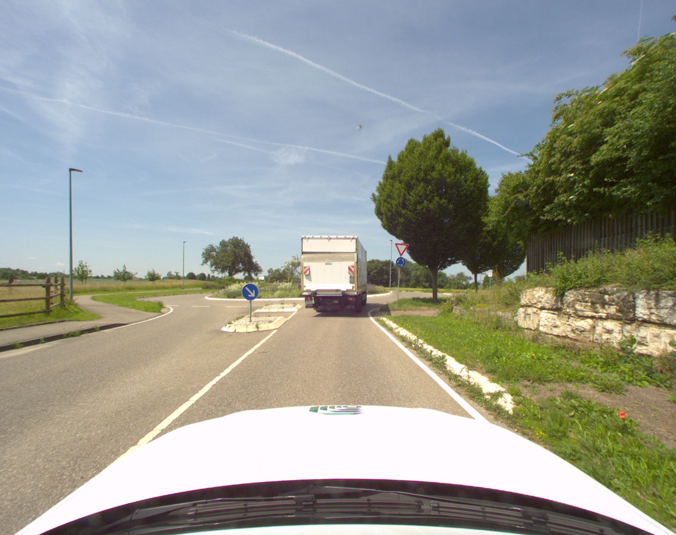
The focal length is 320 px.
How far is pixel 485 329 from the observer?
901 centimetres

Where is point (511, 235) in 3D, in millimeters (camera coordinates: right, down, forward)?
(6046, -1076, 11448)

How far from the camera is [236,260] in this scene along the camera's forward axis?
76478 millimetres

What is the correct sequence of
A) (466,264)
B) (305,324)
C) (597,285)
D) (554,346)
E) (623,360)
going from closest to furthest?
(623,360) → (597,285) → (554,346) → (305,324) → (466,264)

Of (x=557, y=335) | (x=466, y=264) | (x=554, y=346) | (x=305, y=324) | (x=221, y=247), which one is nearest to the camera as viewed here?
(x=554, y=346)

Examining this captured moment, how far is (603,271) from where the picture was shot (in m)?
6.20

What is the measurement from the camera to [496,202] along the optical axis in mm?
10703

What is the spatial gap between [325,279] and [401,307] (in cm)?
597

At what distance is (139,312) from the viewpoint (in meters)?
17.4

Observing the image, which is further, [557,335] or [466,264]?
[466,264]

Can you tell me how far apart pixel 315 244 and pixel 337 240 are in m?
1.03

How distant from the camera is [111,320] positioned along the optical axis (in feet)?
44.3

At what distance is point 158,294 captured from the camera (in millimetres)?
39767

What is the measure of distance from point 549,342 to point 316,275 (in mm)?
9263

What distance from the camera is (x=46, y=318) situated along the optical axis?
11035 mm

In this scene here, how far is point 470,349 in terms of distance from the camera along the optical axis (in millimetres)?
5866

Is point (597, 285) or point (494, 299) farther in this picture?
point (494, 299)

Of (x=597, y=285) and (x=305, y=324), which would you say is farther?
(x=305, y=324)

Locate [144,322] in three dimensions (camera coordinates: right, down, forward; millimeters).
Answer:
(-8197, 2294, 13304)

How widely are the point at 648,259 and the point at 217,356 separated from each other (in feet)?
25.7

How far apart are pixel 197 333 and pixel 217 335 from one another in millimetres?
932

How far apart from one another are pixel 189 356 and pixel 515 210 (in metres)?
10.3

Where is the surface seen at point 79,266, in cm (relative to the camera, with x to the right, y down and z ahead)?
(-3421, -11, 4168)
